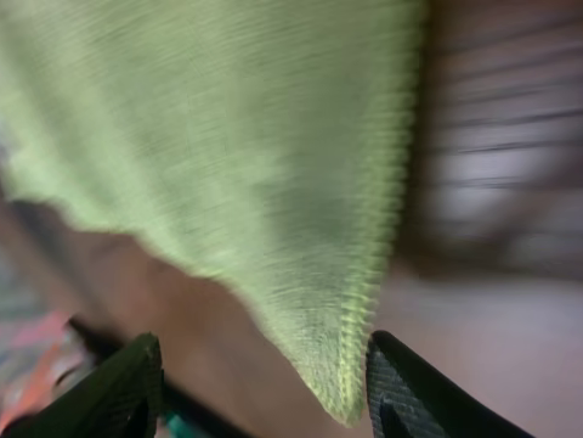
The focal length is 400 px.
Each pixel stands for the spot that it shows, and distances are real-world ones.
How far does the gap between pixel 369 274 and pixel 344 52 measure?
56 mm

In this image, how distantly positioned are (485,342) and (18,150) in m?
0.249

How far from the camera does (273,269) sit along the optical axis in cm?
12.9

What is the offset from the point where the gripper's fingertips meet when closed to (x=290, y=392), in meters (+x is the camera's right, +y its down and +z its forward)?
(0.007, 0.053, 0.104)

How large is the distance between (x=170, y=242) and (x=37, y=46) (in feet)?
0.305

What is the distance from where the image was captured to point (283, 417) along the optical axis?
0.232 meters

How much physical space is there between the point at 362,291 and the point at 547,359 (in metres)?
0.043

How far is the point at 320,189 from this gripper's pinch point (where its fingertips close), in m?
0.045

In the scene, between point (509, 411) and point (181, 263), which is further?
point (181, 263)

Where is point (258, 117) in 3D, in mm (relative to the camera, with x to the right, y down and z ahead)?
(-8, -25, 98)

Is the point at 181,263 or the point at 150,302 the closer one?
the point at 181,263

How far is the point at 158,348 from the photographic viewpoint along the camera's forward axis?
9.0 centimetres

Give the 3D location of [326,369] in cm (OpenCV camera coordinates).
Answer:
(1.1, 5.0, 13.3)

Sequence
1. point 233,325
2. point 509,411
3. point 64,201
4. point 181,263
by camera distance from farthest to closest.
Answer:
point 64,201 > point 233,325 > point 181,263 > point 509,411

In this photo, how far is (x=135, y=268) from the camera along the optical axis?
0.241 metres

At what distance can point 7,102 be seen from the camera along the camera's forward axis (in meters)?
0.192

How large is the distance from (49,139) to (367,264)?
17.2 cm

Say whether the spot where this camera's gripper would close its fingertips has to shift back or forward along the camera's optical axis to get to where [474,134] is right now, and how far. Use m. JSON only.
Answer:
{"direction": "back", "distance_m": 0.024}

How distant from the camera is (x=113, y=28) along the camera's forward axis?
11.0 centimetres

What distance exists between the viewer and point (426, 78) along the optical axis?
0.230 feet

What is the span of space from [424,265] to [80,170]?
169 mm

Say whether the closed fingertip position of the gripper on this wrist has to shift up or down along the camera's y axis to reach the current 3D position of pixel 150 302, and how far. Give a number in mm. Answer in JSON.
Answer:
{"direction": "down", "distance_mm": 23}

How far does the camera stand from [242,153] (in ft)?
0.359

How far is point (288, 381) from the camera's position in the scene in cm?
19.2

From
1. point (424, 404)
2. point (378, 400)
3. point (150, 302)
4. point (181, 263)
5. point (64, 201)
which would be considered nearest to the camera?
point (424, 404)

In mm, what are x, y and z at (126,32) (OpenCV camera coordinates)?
(-47, -53, 108)

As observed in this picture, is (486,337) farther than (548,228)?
Yes
